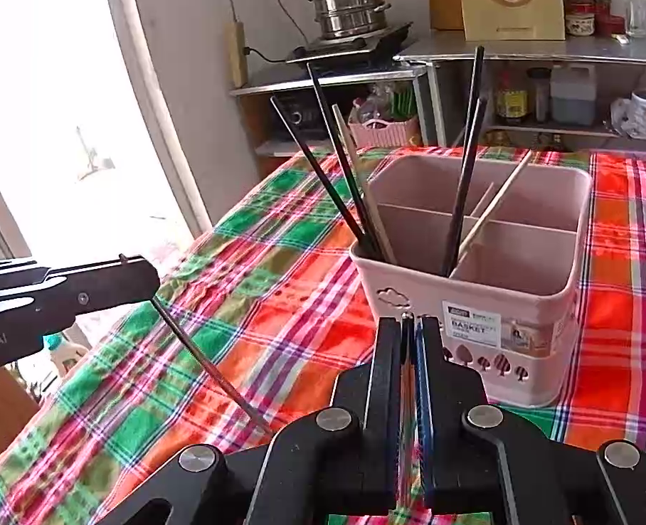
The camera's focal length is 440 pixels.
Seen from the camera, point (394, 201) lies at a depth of 0.32 m.
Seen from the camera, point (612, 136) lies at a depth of 1.16 m.
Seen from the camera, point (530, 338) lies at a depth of 0.24 m.
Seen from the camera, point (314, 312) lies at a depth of 0.41 m.
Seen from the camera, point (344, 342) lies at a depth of 0.38 m.
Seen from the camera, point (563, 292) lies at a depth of 0.21 m.
